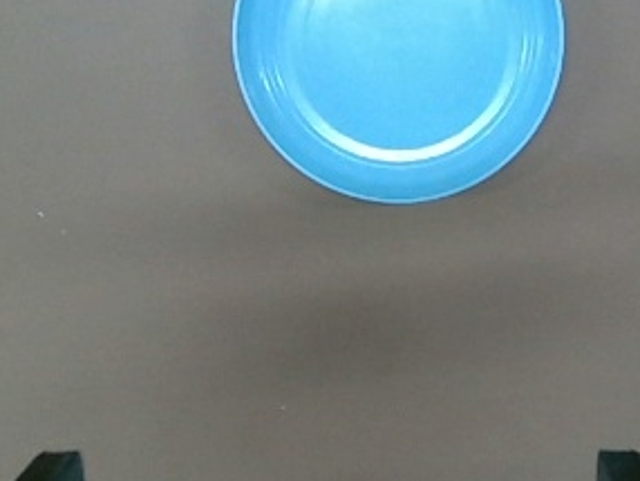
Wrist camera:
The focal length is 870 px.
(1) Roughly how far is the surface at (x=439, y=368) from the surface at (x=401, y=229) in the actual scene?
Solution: The direct distance between the surface at (x=439, y=368) and the surface at (x=401, y=229) works out to 9.8 cm.
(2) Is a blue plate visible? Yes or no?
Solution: yes
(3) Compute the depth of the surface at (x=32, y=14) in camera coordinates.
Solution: In camera coordinates, the surface at (x=32, y=14) has a depth of 54.2 cm.
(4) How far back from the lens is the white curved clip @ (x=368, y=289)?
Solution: I don't see a white curved clip.
